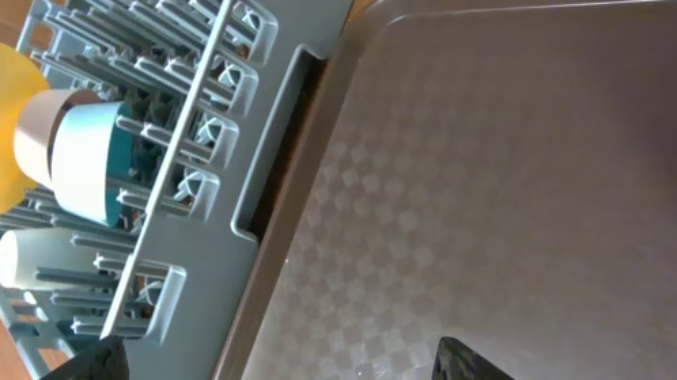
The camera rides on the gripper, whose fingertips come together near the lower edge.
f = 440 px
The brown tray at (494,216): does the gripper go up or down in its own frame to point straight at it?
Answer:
Move down.
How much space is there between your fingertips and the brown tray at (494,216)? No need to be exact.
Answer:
I estimate 0.19 m.
